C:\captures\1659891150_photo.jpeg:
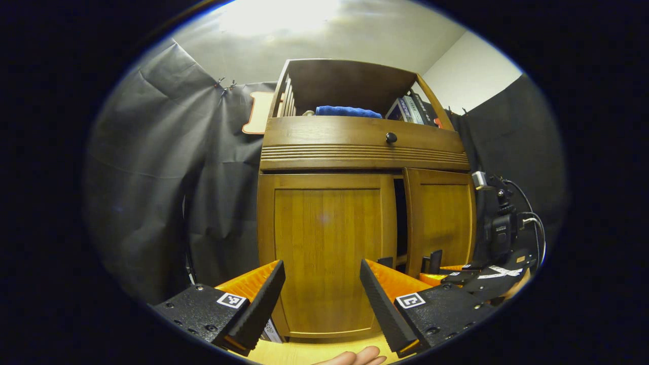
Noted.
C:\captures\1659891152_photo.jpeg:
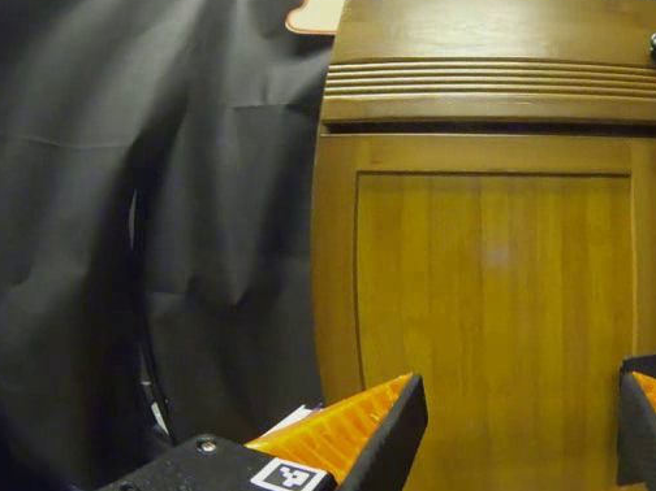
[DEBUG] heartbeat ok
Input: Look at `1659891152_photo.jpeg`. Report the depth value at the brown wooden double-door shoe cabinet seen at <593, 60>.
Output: 0.236 metres
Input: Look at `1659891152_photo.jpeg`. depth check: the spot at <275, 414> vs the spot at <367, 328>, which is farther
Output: the spot at <275, 414>
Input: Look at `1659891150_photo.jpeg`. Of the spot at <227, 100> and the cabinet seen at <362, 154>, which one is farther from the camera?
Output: the spot at <227, 100>
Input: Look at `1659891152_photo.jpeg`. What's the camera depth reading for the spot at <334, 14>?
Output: 0.683 metres
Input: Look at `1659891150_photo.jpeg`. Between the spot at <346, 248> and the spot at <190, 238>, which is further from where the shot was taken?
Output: the spot at <190, 238>
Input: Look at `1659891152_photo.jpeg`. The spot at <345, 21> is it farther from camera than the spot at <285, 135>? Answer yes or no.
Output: no
